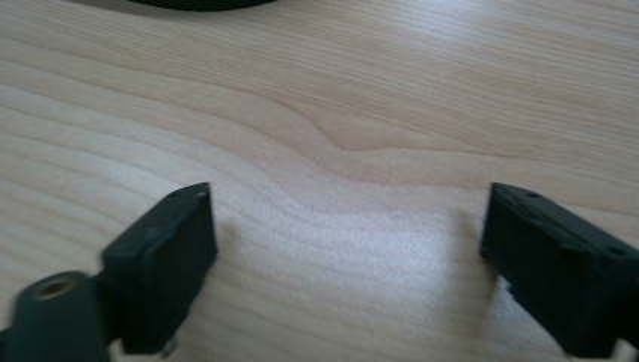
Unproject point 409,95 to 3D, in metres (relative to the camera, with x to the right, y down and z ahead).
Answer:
(0.035, -0.032, 0.125)

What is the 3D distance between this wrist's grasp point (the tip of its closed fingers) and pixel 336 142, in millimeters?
21

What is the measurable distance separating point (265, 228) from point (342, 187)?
0.094ft

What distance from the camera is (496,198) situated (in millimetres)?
80

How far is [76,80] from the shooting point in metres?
0.131

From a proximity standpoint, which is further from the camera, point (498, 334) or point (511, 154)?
point (511, 154)

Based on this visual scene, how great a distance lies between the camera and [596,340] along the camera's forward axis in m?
0.061

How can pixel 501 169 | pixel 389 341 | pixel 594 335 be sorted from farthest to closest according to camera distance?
pixel 501 169 → pixel 389 341 → pixel 594 335

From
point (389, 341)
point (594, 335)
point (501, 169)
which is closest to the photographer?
point (594, 335)

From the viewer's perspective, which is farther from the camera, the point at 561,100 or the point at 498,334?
the point at 561,100

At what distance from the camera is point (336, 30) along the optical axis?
13.9 cm

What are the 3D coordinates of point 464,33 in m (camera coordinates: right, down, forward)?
(0.061, -0.062, 0.137)

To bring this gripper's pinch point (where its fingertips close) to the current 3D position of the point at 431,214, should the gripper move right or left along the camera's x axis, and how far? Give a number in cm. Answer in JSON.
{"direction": "right", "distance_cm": 2.8}

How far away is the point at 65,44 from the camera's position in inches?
5.46

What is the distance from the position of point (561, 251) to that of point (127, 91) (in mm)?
147

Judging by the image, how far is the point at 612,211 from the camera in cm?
10.6

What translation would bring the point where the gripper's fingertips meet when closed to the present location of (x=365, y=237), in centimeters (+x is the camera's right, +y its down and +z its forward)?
(0.6, 1.1, -0.8)

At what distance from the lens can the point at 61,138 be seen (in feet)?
0.394

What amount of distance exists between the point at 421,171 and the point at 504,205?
0.124 ft

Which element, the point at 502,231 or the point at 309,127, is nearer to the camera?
the point at 502,231

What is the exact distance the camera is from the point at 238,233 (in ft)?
0.345

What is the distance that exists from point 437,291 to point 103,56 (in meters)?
0.156

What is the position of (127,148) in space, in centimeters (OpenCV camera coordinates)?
(-6.9, -1.2, 11.8)

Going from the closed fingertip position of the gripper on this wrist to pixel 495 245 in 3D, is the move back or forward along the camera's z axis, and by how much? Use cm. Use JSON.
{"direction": "back", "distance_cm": 3.1}

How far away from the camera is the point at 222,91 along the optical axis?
12.7 centimetres
